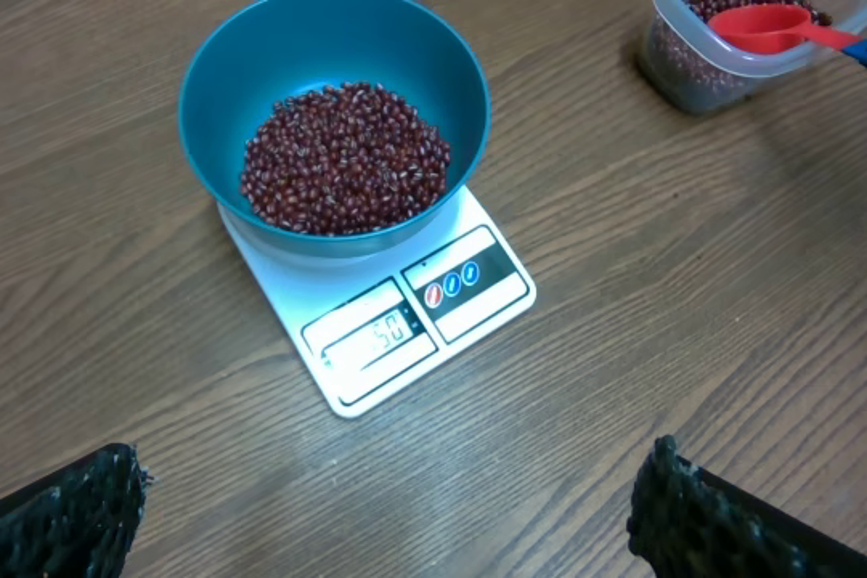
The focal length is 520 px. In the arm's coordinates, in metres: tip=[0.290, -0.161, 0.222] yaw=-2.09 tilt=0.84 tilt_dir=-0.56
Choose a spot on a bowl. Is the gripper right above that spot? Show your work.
Bowl: pixel (243, 73)
Where the gripper would land: (376, 493)
Gap right in the picture ~ -0.088 m
Gap up in the picture ~ 0.239 m
Picture right, in the arm's axes = (cos(yaw), sin(yaw)) = (cos(-2.09), sin(-2.09)) = (-0.496, -0.868)
Picture up, in the arm's axes = (-sin(yaw), cos(yaw)) = (0.868, -0.496)
Move = gap right * picture right + gap up * picture up = -0.088 * (-0.496, -0.868) + 0.239 * (0.868, -0.496) = (0.251, -0.042) m
Target = tip + move = (0.290, -0.161) + (0.251, -0.042) = (0.541, -0.203) m
Length of the move = sqrt(0.251**2 + (-0.042)**2) = 0.254 m
Lined up (within 0.02 m)? 0.254 >= 0.02, so no
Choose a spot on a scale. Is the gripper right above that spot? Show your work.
Scale: pixel (398, 305)
Where the gripper would land: (376, 493)
Gap right in the picture ~ 0.012 m
Gap up in the picture ~ 0.110 m
Picture right, in the arm's axes = (cos(yaw), sin(yaw)) = (cos(-2.09), sin(-2.09)) = (-0.496, -0.868)
Picture up, in the arm's axes = (-sin(yaw), cos(yaw)) = (0.868, -0.496)
Move = gap right * picture right + gap up * picture up = 0.012 * (-0.496, -0.868) + 0.110 * (0.868, -0.496) = (0.090, -0.065) m
Target = tip + move = (0.290, -0.161) + (0.090, -0.065) = (0.380, -0.226) m
Length of the move = sqrt(0.090**2 + (-0.065)**2) = 0.111 m
Lined up (within 0.02 m)? 0.111 >= 0.02, so no
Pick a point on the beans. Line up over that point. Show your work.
Beans: pixel (344, 156)
Where the gripper would land: (376, 493)
Gap right in the picture ~ -0.024 m
Gap up in the picture ~ 0.193 m
Picture right, in the arm's axes = (cos(yaw), sin(yaw)) = (cos(-2.09), sin(-2.09)) = (-0.496, -0.868)
Picture up, in the arm's axes = (-sin(yaw), cos(yaw)) = (0.868, -0.496)
Move = gap right * picture right + gap up * picture up = -0.024 * (-0.496, -0.868) + 0.193 * (0.868, -0.496) = (0.179, -0.075) m
Target = tip + move = (0.290, -0.161) + (0.179, -0.075) = (0.469, -0.236) m
Length of the move = sqrt(0.179**2 + (-0.075)**2) = 0.194 m
Lined up before the move (within 0.02 m)? 0.194 >= 0.02, so no
